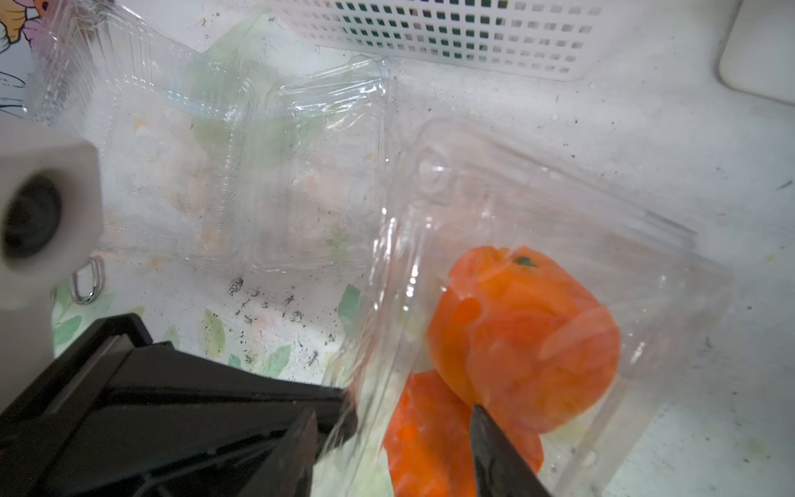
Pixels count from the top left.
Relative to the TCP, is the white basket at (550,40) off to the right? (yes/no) yes
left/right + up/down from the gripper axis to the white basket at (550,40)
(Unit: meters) right 0.113 meters, up 0.129 meters
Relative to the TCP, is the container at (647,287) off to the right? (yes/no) yes
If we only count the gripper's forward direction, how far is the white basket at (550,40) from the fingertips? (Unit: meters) 0.181 meters
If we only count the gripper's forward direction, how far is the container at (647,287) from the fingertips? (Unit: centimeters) 10.6 centimeters
